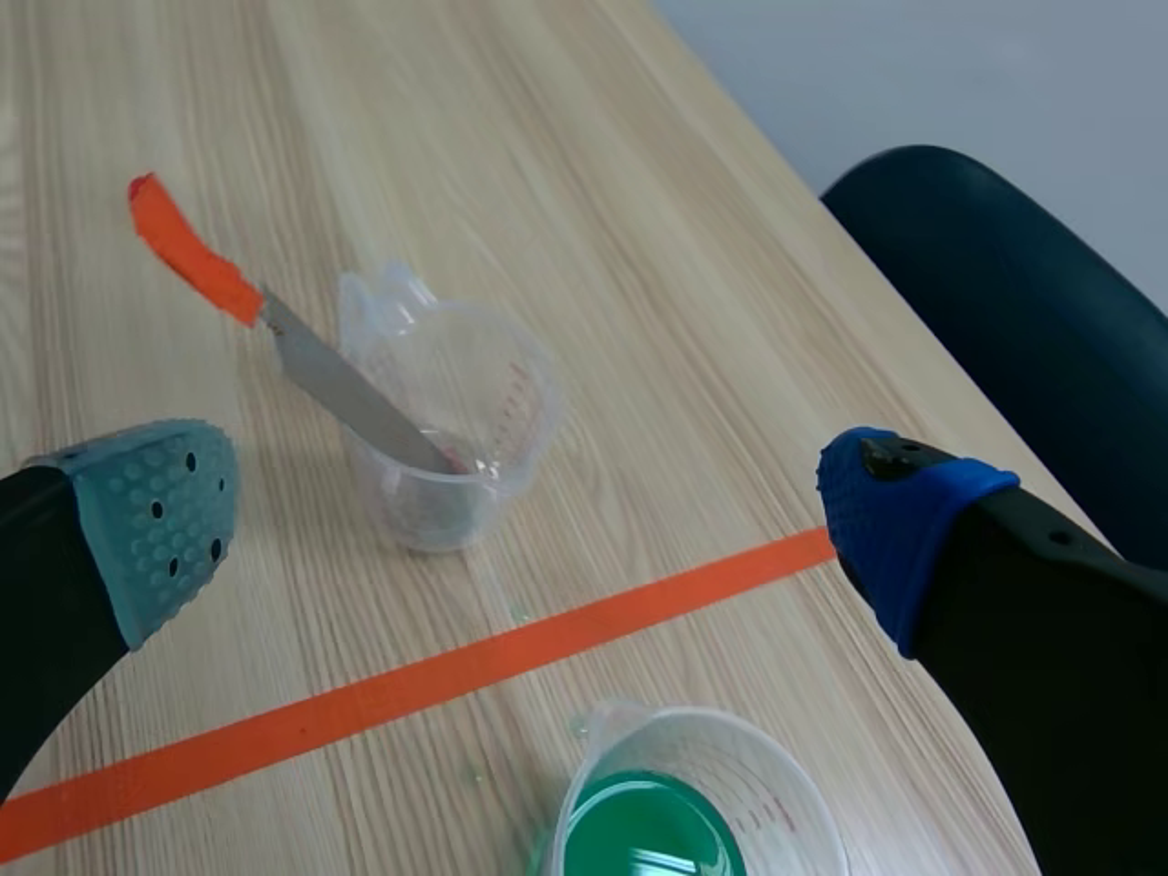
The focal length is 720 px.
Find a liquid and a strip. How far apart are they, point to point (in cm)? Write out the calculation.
Liquid: pixel (639, 822), depth ≈ 26.5 cm
Strip: pixel (39, 820), depth ≈ 24.7 cm
Difference in the image plane ≈ 21.2 cm
Depth difference = 26.5 - 24.7 = 1.8 cm
Distance = √(difference in the image plane² + depth difference²) = √(21.2² + 1.8²) = 21.3 cm
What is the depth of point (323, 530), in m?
0.335
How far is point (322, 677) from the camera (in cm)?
29.8
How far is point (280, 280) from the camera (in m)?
0.414
